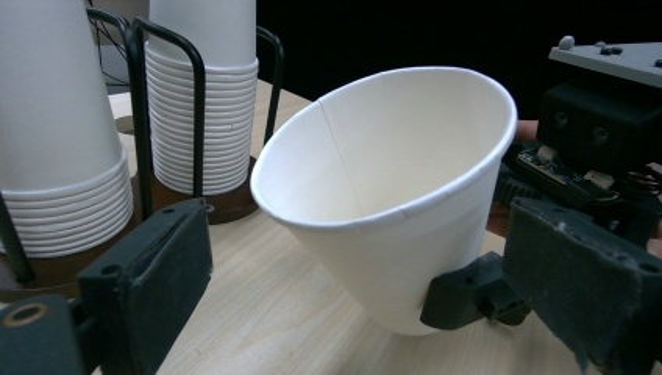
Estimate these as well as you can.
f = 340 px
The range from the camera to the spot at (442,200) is 81 mm.
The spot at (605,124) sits 140 mm from the camera.
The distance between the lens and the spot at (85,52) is 161 mm.
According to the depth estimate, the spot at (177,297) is 72 mm from the camera.
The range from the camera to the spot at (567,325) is 68 mm.
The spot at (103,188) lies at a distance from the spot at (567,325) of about 213 mm.
